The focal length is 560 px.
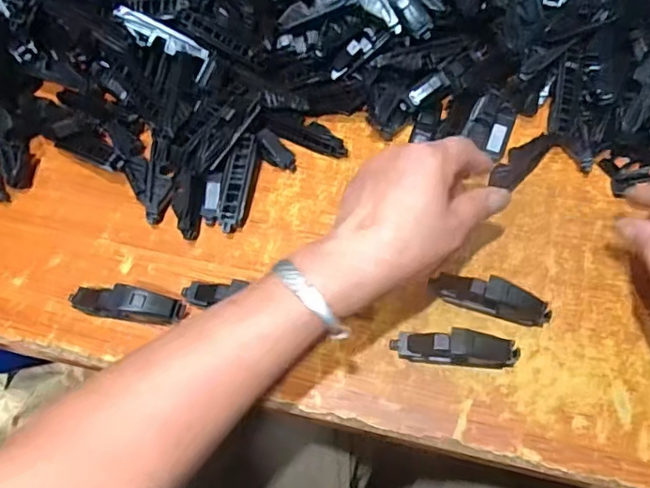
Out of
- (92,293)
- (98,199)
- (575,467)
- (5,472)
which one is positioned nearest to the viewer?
(5,472)

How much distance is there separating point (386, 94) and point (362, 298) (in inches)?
7.71

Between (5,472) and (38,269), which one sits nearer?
(5,472)

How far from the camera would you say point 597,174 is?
42.2 cm

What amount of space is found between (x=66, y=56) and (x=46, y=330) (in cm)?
23.3

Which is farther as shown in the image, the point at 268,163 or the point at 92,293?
the point at 268,163

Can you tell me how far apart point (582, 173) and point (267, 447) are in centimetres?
33.3

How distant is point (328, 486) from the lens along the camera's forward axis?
0.465 m

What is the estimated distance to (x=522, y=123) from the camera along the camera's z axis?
45.3cm

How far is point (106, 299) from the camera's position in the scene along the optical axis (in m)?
0.396

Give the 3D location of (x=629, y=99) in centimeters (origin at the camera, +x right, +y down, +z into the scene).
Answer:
(22.8, -10.8, 40.4)

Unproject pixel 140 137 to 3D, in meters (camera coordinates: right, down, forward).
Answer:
(-0.150, -0.087, 0.465)

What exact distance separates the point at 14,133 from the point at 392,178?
318 mm

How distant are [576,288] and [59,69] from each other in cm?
45.1

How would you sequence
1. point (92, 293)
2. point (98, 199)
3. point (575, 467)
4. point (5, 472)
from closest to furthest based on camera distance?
point (5, 472), point (575, 467), point (92, 293), point (98, 199)

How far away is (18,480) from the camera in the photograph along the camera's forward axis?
256mm

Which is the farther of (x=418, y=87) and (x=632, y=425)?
(x=418, y=87)

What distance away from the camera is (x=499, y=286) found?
36.7 cm

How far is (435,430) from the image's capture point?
0.349 metres

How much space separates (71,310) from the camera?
1.325 ft

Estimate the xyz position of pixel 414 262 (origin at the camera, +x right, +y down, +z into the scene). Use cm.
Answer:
(5.1, 1.0, 31.8)

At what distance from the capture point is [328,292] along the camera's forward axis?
0.301 m

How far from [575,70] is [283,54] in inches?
9.11
